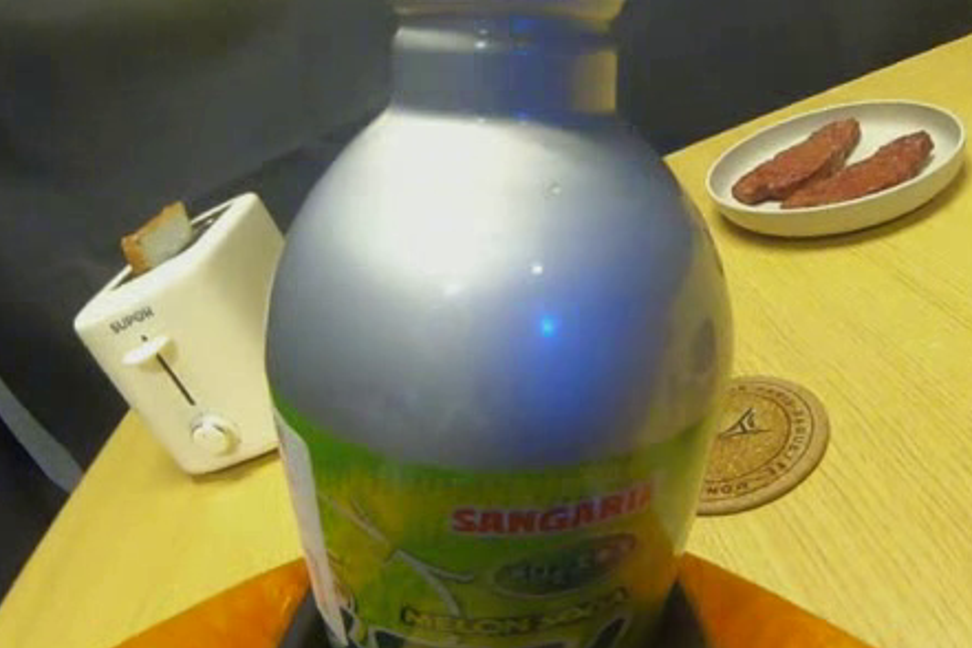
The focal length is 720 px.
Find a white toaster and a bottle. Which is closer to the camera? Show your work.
White toaster: pixel (175, 318), depth ≈ 42.8 cm
Bottle: pixel (499, 300), depth ≈ 7.6 cm
Depths: 7.6 < 42.8
Answer: bottle
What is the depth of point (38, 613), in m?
0.382
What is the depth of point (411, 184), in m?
0.082
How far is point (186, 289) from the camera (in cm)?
42.4
